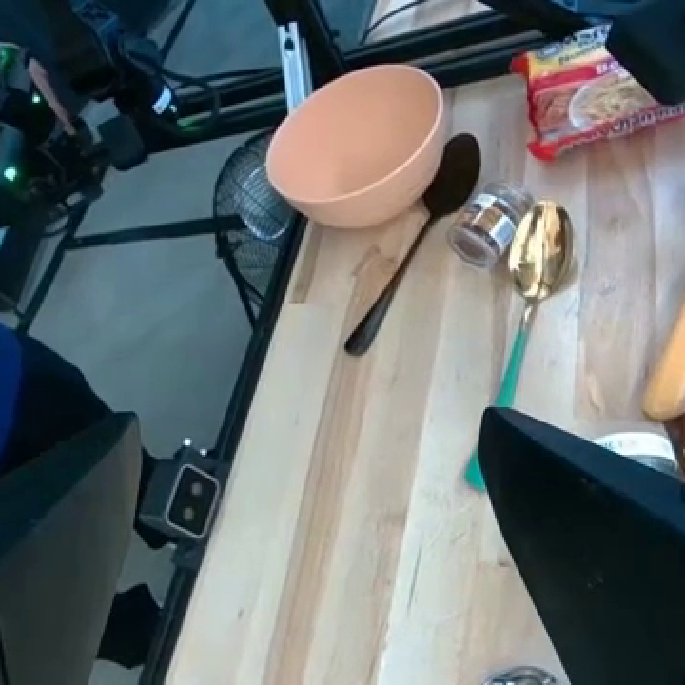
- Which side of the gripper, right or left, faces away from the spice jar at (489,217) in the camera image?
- left
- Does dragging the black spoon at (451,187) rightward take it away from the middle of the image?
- yes
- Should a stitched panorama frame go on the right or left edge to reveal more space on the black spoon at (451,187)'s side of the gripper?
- right
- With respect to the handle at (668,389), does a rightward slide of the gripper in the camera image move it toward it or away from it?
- toward it
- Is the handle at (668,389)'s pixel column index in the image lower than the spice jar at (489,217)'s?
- no
